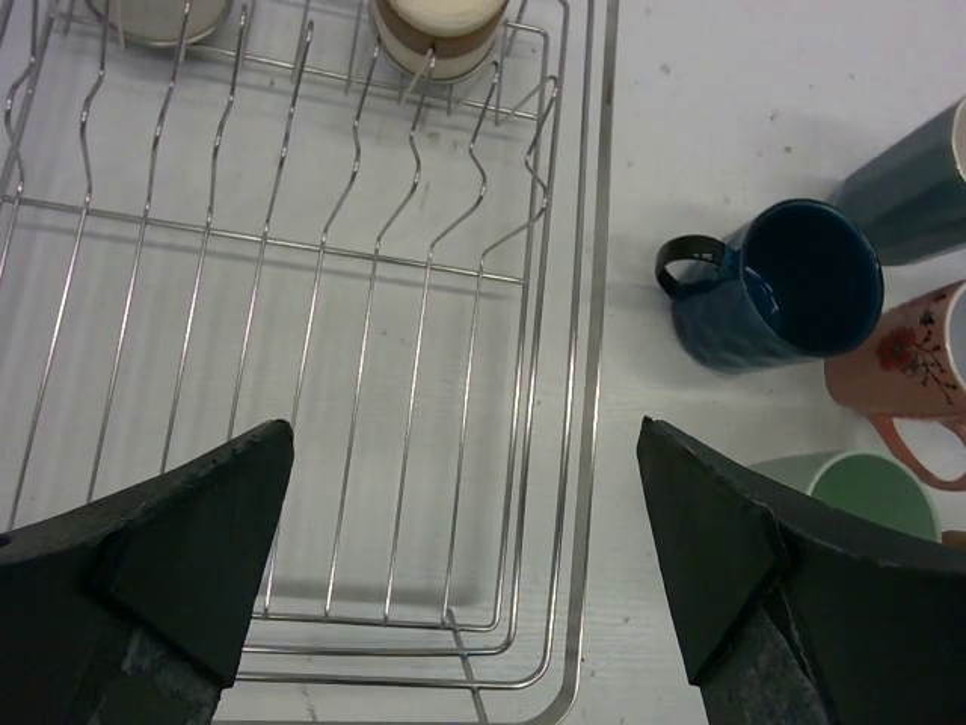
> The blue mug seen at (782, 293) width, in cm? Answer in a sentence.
The width across the blue mug seen at (782, 293) works out to 7.9 cm.
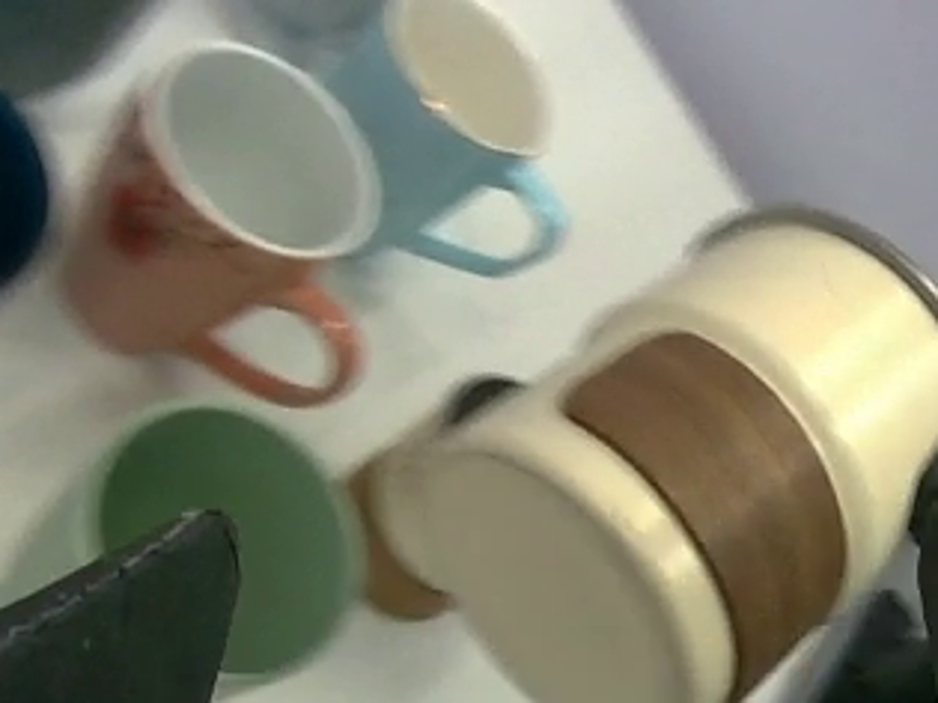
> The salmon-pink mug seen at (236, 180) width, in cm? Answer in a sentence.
The width across the salmon-pink mug seen at (236, 180) works out to 8.1 cm.
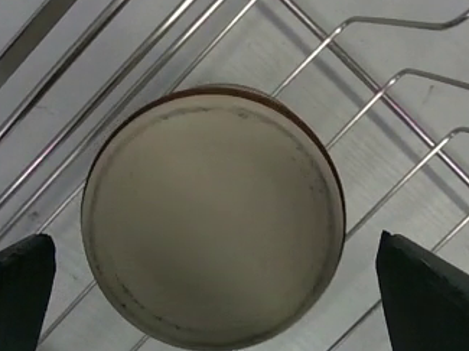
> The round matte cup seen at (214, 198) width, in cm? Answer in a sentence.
The width across the round matte cup seen at (214, 198) works out to 6.4 cm.
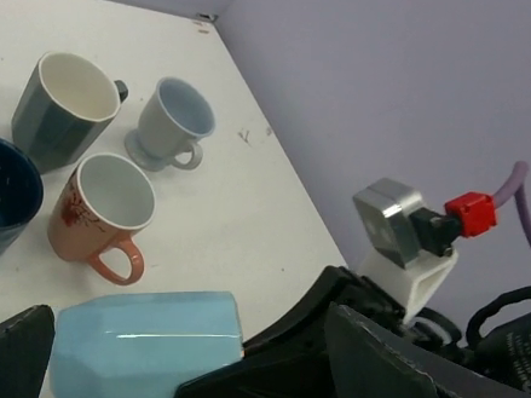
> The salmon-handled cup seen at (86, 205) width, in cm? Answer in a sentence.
The width across the salmon-handled cup seen at (86, 205) works out to 7.6 cm.
